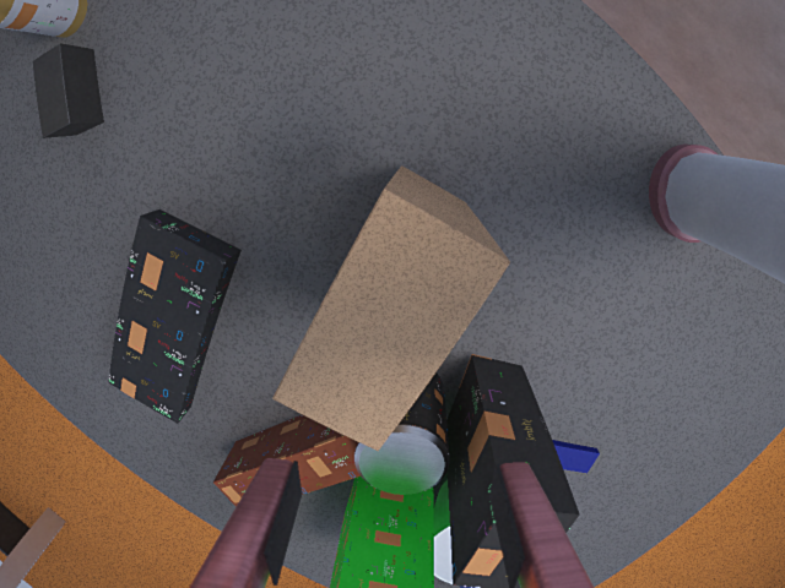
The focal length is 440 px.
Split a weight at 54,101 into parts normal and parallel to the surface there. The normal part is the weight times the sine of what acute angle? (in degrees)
90°.

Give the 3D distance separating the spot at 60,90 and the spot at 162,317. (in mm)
240 millimetres.

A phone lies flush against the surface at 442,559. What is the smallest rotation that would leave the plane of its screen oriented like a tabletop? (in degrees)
82°.

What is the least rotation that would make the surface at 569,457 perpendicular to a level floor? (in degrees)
90°.

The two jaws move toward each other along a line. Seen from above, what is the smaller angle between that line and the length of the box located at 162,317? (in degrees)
64°.

